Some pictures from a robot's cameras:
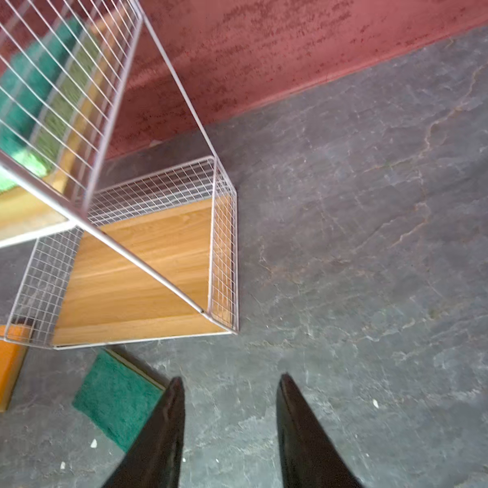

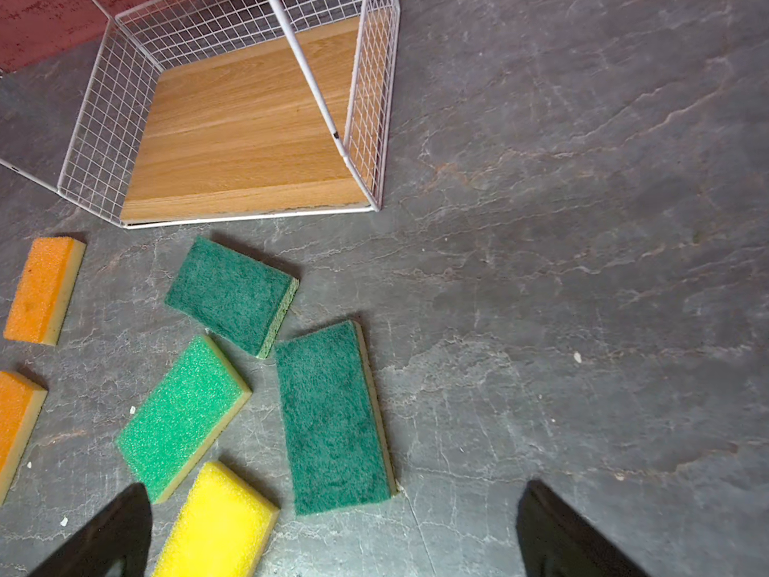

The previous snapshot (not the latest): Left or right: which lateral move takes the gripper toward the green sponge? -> left
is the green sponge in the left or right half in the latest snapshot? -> left
